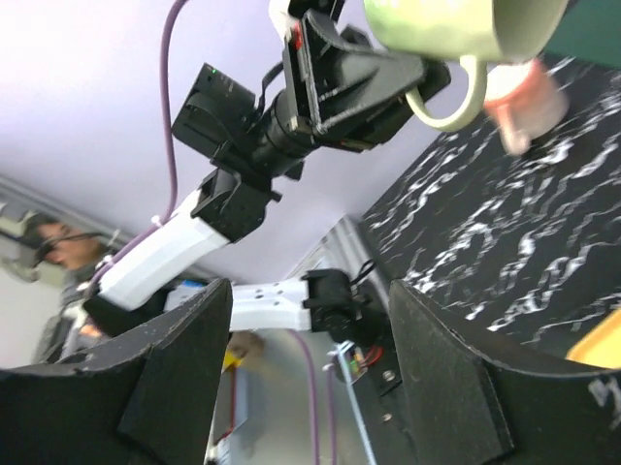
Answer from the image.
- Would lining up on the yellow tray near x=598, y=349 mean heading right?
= yes
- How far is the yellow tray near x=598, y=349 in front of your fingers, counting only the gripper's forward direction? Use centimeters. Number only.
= 6.8
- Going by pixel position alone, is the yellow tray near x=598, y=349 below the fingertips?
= yes
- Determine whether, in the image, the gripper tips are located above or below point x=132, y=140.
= below
